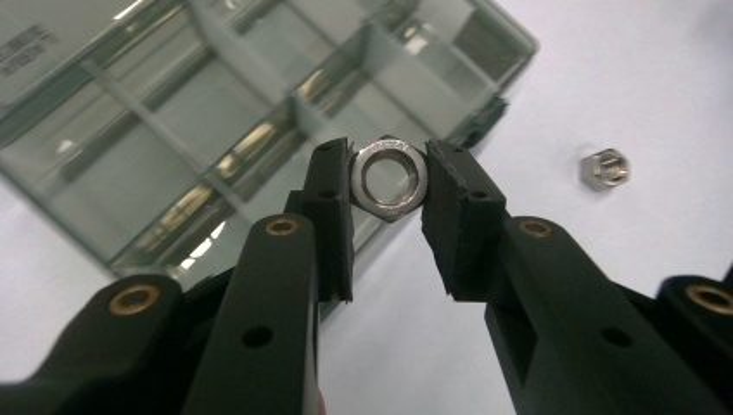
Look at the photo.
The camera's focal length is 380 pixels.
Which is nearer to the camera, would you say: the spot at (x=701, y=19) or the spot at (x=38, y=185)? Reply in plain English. The spot at (x=38, y=185) sits closer.
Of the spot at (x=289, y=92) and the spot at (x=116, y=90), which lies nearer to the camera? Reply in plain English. The spot at (x=289, y=92) is closest.
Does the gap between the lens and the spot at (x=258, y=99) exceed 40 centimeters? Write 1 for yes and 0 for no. 0
